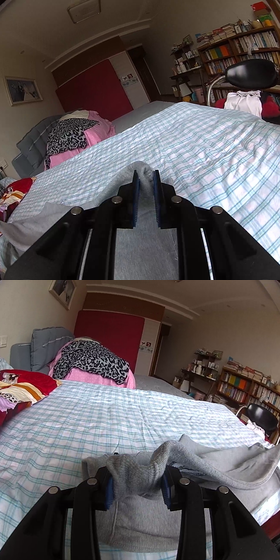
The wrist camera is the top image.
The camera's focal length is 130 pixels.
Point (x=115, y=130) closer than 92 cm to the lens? no
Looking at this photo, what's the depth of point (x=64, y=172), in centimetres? approx. 73.1 cm
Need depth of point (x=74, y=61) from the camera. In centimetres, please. approx. 326.5 cm
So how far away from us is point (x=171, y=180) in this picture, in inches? approx. 11.7 in
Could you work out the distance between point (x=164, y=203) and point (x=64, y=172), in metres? approx. 0.838 m
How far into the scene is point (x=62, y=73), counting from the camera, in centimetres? approx. 331.4 cm
